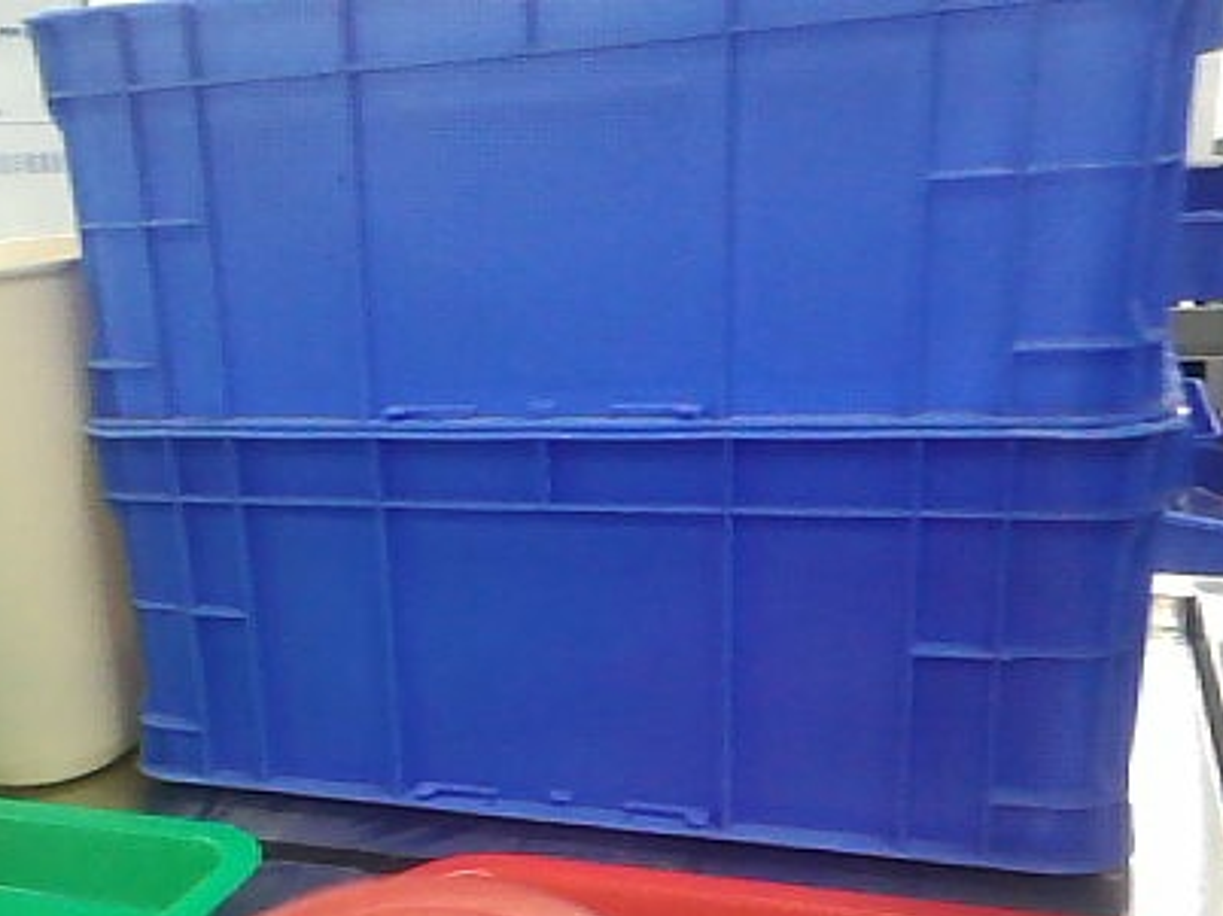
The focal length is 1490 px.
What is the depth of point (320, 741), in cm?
63.8
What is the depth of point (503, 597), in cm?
58.4
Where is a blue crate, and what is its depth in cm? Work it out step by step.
Pixel: (363, 211)
Edges: (77, 209), (1178, 209)
Span in pixels = 1178 - 77 = 1101 px
Physical span: about 39.7 cm
Depth = focal length * physical span / span in pixels = 1490 * 39.7 / 1101 = 53.7 cm
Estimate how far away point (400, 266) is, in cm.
56.0
